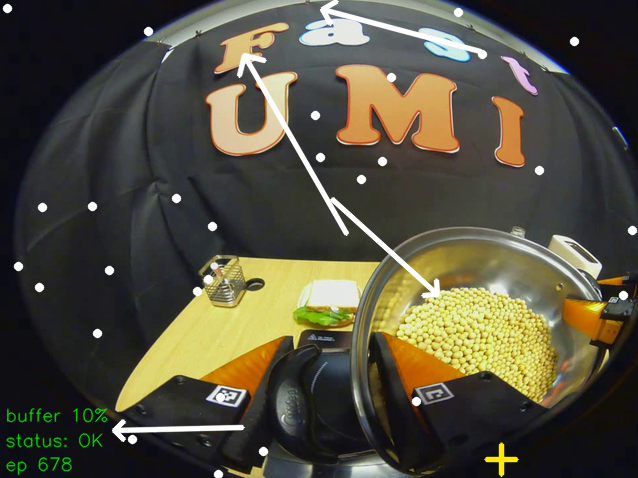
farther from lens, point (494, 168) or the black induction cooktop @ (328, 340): Point (494, 168).
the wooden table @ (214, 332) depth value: 363 mm.
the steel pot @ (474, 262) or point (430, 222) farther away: Point (430, 222).
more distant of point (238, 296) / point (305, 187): Point (305, 187).
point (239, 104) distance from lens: 492 mm.
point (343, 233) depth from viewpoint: 668 mm.
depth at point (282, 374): 84 mm.
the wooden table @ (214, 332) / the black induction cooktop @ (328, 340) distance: 239 mm.
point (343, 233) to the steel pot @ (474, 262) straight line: 495 mm.
